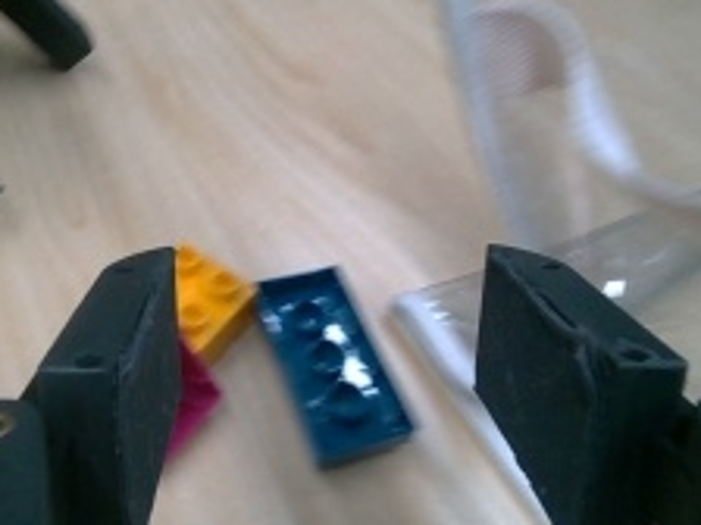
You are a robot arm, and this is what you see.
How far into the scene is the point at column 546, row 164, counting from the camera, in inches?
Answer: About 6.5 inches
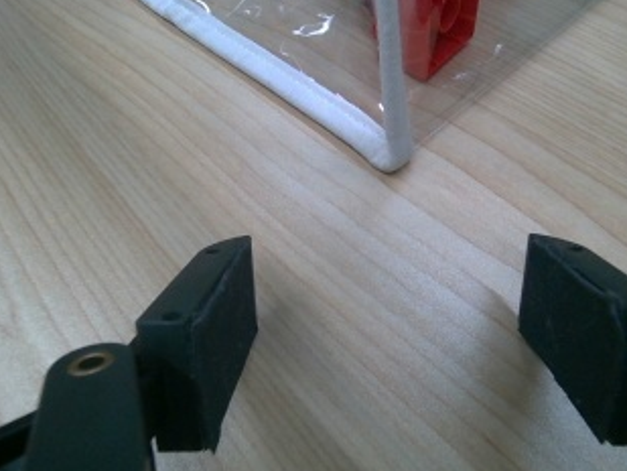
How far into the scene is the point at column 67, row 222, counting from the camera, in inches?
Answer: About 4.9 inches
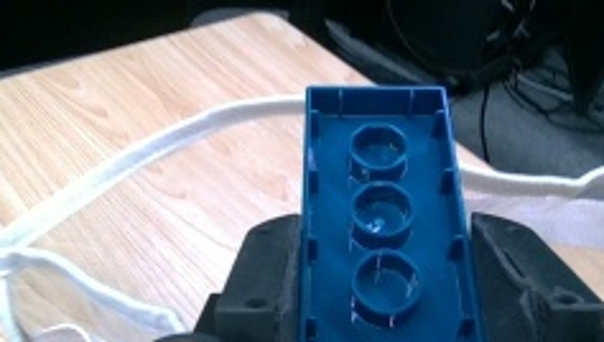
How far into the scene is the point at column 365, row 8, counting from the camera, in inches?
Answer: About 66.3 inches
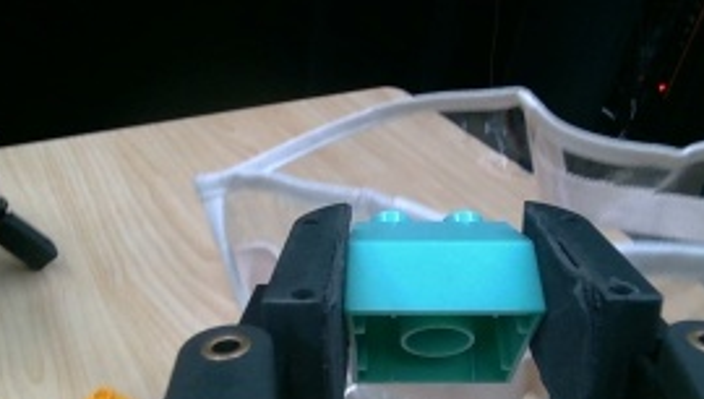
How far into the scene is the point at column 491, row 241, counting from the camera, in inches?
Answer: About 3.6 inches
